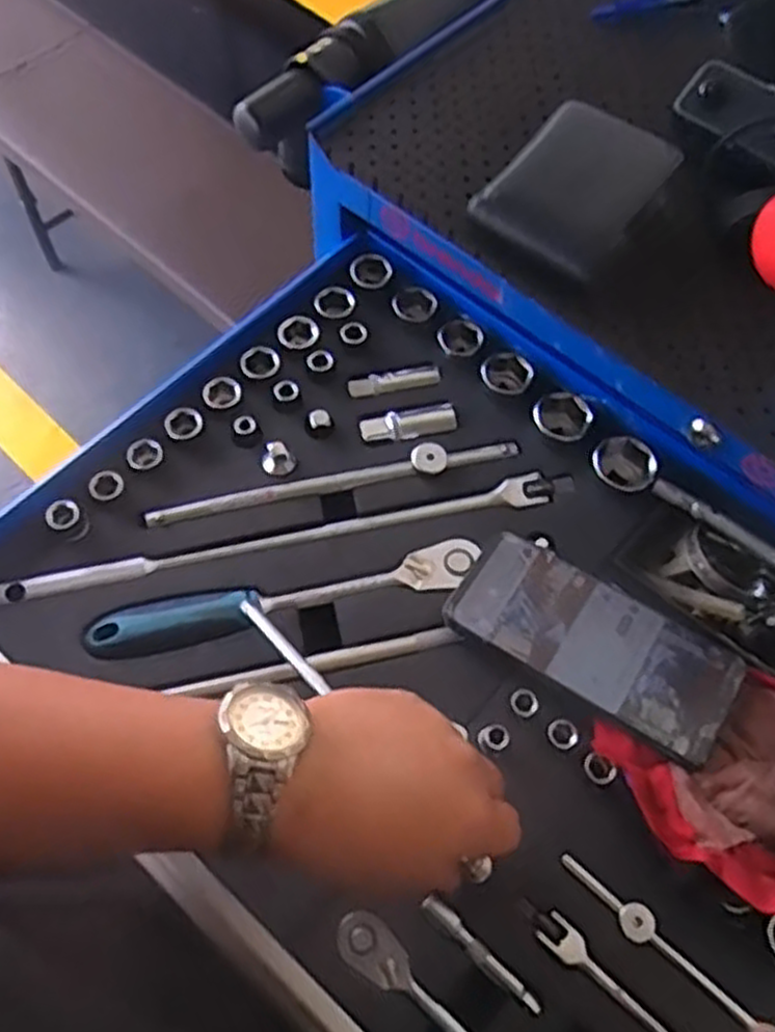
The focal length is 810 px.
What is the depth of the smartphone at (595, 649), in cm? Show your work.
Opposite edges: (468, 572), (726, 720)
Actual size across the line of sight ≈ 17.3 cm
Size in pixels = sqrt((726 - 468)^2 + (720 - 572)^2) = 297 px
Distance = focal length * actual size / size in pixels = 810 * 17.3 / 297 = 47.2 cm
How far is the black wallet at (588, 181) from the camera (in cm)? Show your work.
Opposite edges: (619, 118), (528, 253)
Actual size across the line of sight ≈ 10.3 cm
Size in pixels = sqrt((619 - 528)^2 + (253 - 118)^2) = 163 px
Distance = focal length * actual size / size in pixels = 810 * 10.3 / 163 = 51.2 cm
